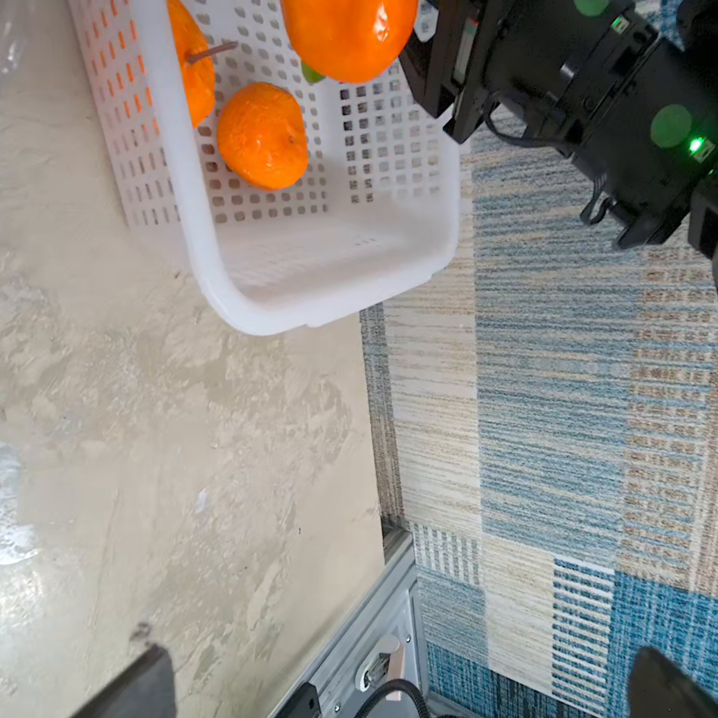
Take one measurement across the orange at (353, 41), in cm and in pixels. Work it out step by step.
Real span ≈ 5.6 cm
Opposite edges: (290, 41), (406, 41)
Span in the image = 406 - 290 = 116 px
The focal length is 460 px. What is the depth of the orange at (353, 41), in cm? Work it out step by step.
Depth = focal length · real span / span in the image = 460 · 5.6 / 116 = 22.2 cm
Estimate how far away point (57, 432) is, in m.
0.243
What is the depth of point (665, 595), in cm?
45.8
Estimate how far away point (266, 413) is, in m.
0.372
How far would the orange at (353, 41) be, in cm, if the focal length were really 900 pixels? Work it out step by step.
Depth = focal length · real span / span in the image = 900 · 5.6 / 116 = 43.4 cm
